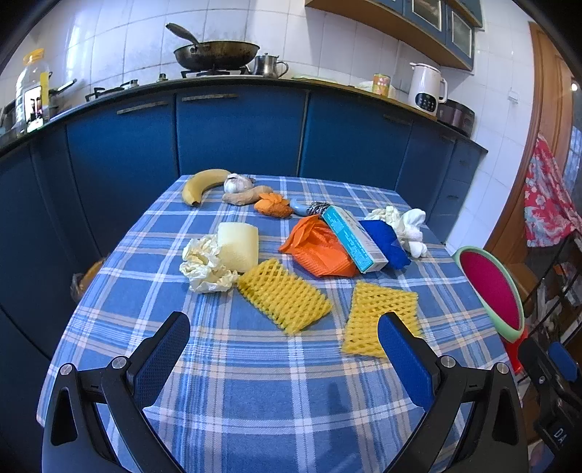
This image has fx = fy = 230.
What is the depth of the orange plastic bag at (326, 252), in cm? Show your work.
True size: about 9.7 cm
Edges: (292, 229), (357, 273)
Size in the image = sqrt((357 - 292)^2 + (273 - 229)^2) = 78 px
Distance from the camera = focal length * true size / size in the image = 230 * 9.7 / 78 = 28.6 cm
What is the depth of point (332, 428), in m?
0.131
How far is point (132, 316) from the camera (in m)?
0.187
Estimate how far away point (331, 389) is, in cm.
15.9
